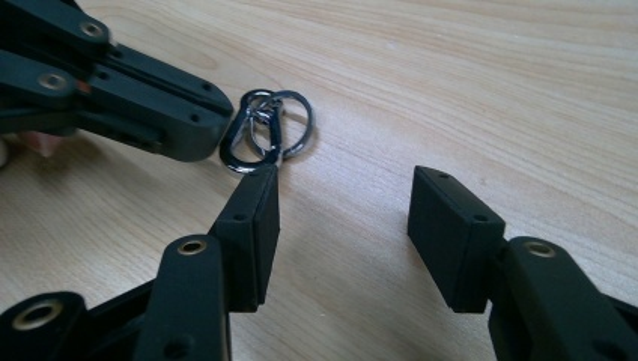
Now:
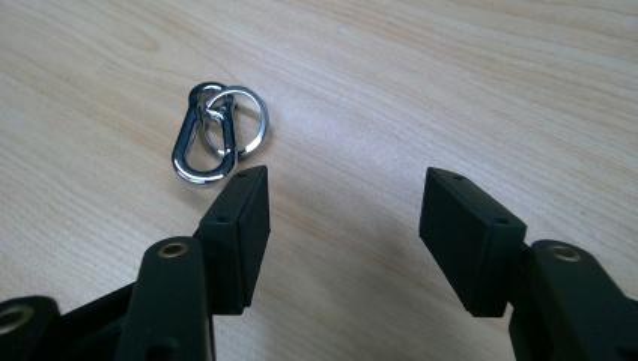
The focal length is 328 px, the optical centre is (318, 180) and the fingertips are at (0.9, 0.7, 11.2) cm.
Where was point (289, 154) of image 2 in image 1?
[333, 153]
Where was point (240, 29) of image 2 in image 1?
[292, 49]
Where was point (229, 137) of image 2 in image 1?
[275, 134]
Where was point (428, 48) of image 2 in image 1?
[477, 58]
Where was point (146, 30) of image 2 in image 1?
[208, 53]
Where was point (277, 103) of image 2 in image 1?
[324, 110]
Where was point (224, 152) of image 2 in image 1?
[269, 149]
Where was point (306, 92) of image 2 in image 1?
[352, 99]
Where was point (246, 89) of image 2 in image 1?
[293, 94]
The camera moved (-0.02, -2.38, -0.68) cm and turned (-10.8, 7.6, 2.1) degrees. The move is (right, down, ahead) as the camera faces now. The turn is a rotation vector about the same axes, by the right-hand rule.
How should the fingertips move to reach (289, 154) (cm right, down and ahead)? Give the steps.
Same point in image 1: (333, 153)
Lens distortion: small
Corrected for the turn = (333, 153) rotated by (10.8, -7.6, -2.1) degrees = (287, 89)
Parallax in y = 89 - 154 = -65 px
Pixels from centre = 89 - 180 = -91 px
Depth = (focal length × move down - pixels from centre × move ahead) / parallax = (328 × (-2.38) - (-91) × (-0.68)) / (-65) = (-780.64 - 61.88) / (-65) = -842.52 / (-65) = 13.0 cm
Right of the camera = (x - centre x) × depth / focal length = (289 - 318) × 13.0 / 328 = -1.1 cm
Down from the camera = (y - centre y) × depth / focal length = (154 - 180) × 13.0 / 328 = -1.0 cm
From the fingertips = (right, down, depth) - fingertips = (-1.1, -1.0, 13.0) - (0.9, 0.7, 11.2) = (-2.0, -1.7, 1.8) cm
Between the fingers? no
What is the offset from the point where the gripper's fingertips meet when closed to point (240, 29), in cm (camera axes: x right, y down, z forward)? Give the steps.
Same point in image 1: (292, 49)
Lens distortion: small
Corrected for the turn = (292, 49) rotated by (10.8, -7.6, -2.1) degrees = (236, -32)
Parallax in y = -32 - 29 = -61 px
Pixels from centre = -32 - 180 = -212 px
Depth = (focal length × move down - pixels from centre × move ahead) / parallax = (328 × (-2.38) - (-212) × (-0.68)) / (-61) = (-780.64 - 144.16) / (-61) = -924.8 / (-61) = 15.2 cm
Right of the camera = (x - centre x) × depth / focal length = (240 - 318) × 15.2 / 328 = -3.6 cm
Down from the camera = (y - centre y) × depth / focal length = (29 - 180) × 15.2 / 328 = -7.0 cm
From the fingertips = (right, down, depth) - fingertips = (-3.6, -7.0, 15.2) - (0.9, 0.7, 11.2) = (-4.5, -7.7, 4.0) cm
Between the fingers? no
